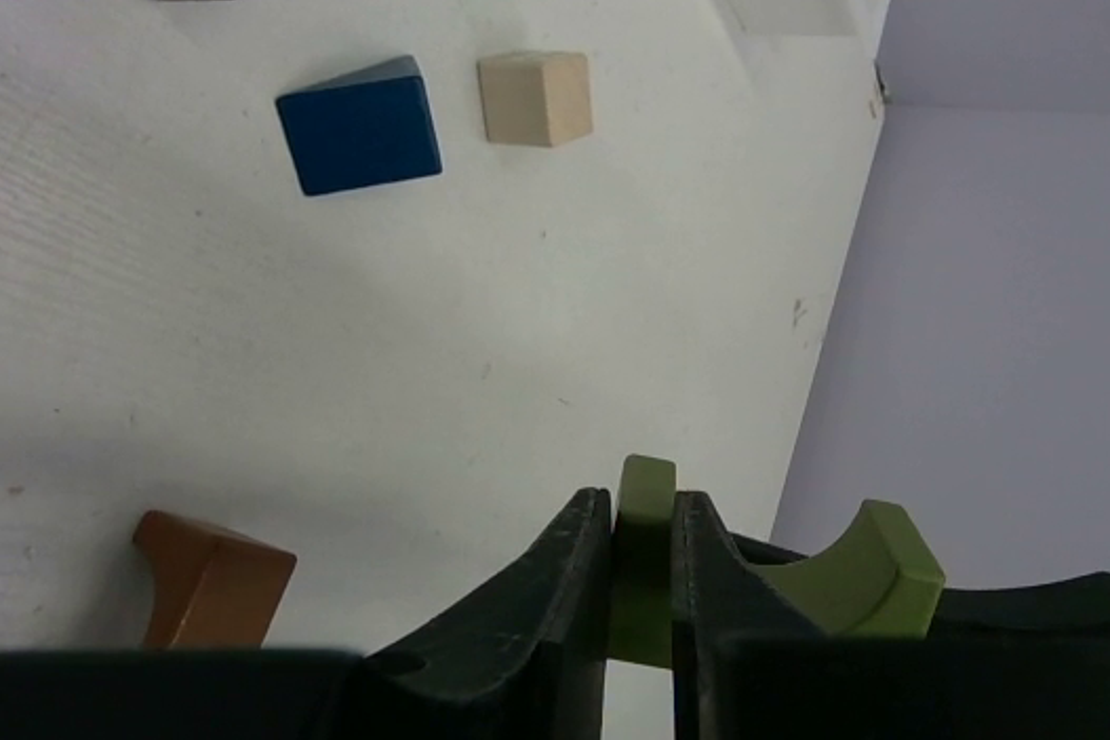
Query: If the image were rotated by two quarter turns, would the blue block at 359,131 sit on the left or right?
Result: Right
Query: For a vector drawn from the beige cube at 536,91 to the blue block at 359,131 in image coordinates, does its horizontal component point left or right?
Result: Left
